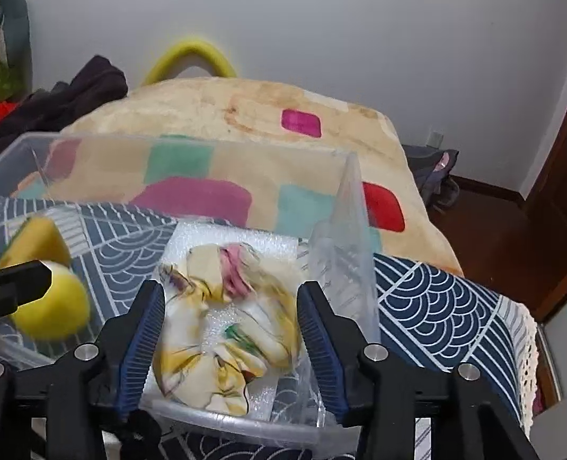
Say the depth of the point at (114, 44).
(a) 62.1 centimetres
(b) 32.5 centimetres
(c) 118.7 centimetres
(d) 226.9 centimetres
c
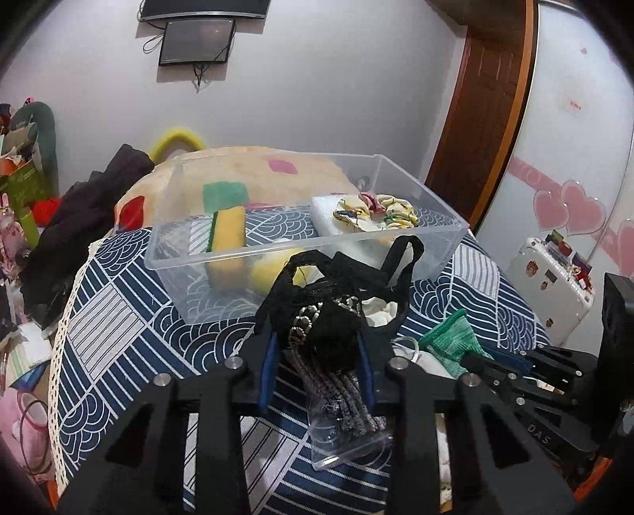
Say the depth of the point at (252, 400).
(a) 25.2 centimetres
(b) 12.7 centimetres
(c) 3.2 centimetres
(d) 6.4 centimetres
d
